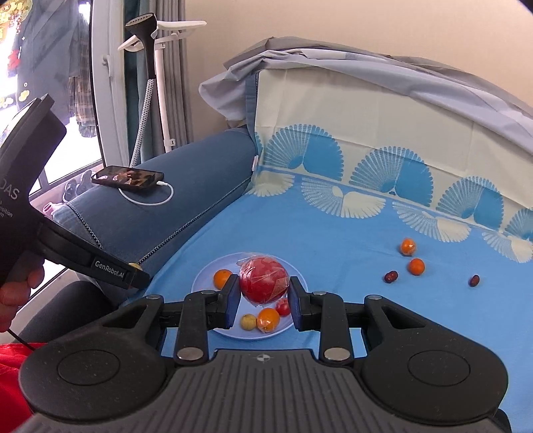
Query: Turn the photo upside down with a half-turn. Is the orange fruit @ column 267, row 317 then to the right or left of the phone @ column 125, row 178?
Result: left
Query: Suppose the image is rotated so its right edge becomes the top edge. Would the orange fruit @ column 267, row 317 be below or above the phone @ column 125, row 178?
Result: above
